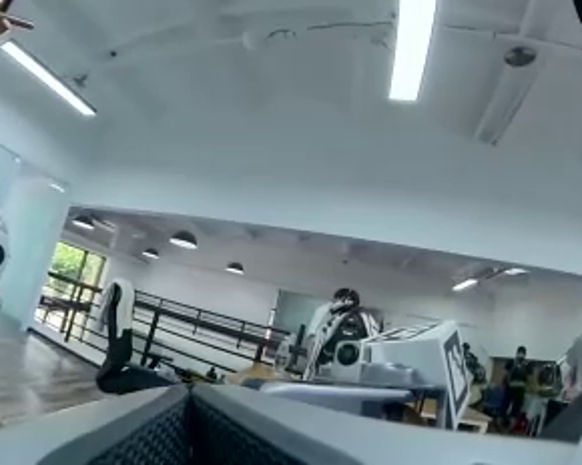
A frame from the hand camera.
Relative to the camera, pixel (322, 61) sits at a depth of 2.91 m.
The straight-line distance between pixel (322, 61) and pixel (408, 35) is 1.45 m.
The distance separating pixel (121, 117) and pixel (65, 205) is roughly 1.58 m.
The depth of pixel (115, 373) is 1.88 m.
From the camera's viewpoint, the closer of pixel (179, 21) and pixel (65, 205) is pixel (179, 21).
